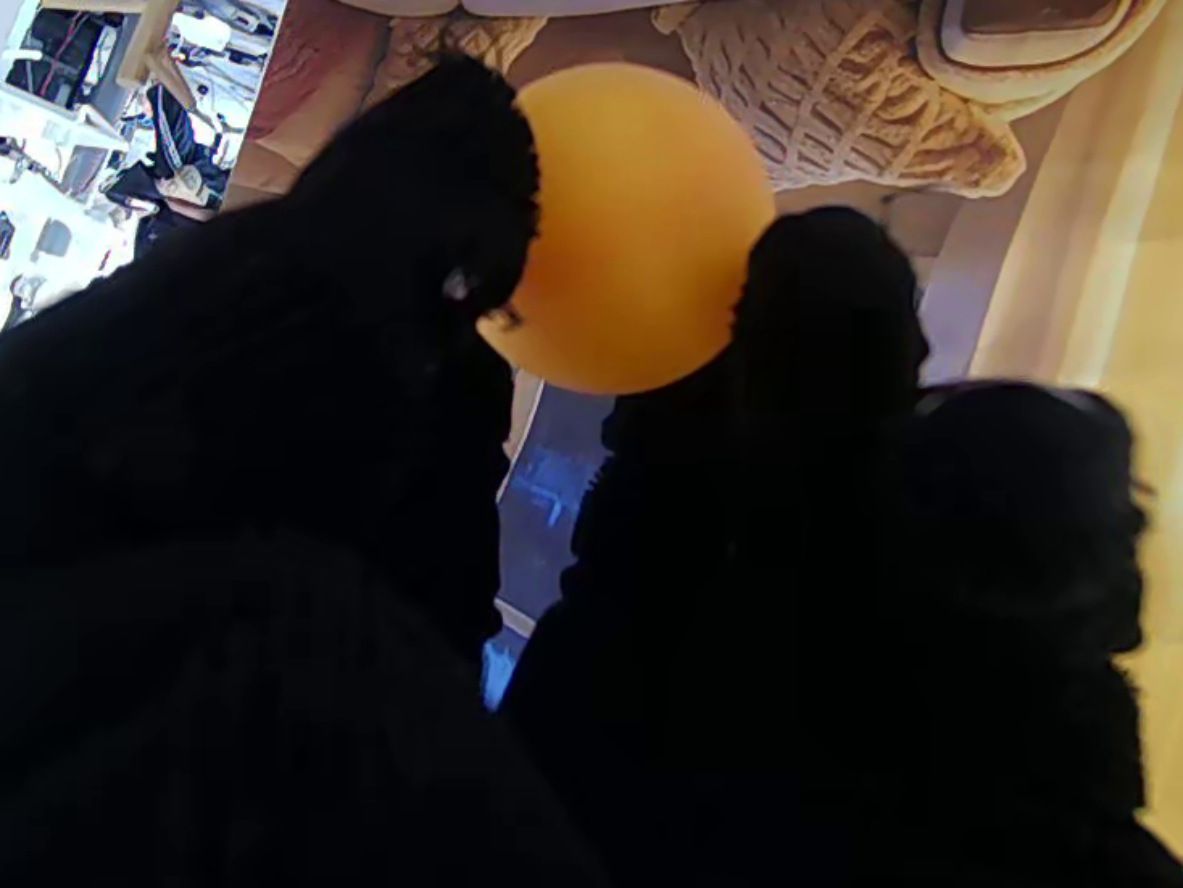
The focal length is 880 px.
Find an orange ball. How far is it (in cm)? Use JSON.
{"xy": [651, 171], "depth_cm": 10.9}
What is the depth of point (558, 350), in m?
0.116
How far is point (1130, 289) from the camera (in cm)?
42.7
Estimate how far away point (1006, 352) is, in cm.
45.4
